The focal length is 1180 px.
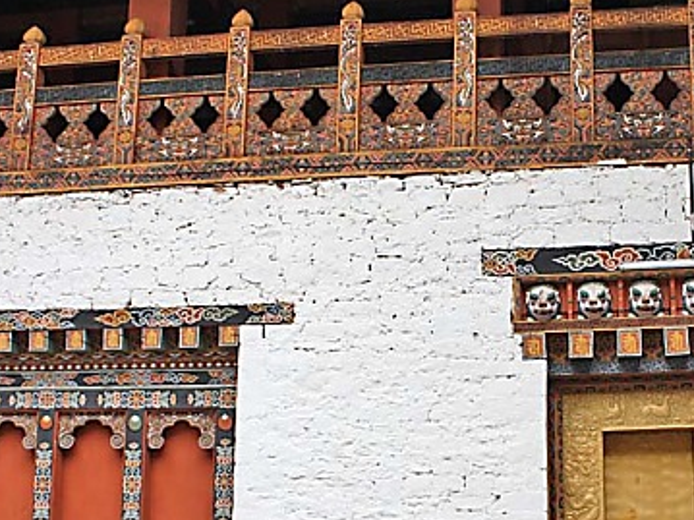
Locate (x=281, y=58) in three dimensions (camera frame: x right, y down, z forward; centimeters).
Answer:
(-59, -184, 1104)

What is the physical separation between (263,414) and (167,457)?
2.61ft

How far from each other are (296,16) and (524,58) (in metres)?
4.20

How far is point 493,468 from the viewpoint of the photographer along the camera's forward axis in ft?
21.9

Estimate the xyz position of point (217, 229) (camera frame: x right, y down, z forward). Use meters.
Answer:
(-0.79, -0.19, 7.43)

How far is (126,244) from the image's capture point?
757 centimetres

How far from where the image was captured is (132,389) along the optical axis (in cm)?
756

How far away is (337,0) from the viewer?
10.9 m

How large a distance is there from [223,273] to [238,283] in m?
0.12

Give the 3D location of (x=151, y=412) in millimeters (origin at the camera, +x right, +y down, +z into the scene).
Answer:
(-1213, 958, 7516)

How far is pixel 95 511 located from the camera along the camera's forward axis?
7501 millimetres

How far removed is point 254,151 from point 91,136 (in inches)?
44.6

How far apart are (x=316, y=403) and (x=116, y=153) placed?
6.89 feet

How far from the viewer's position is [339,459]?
6.92 m

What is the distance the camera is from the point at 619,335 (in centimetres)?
672

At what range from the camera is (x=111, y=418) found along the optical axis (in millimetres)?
7578

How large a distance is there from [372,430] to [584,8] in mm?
2891

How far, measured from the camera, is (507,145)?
7139 millimetres
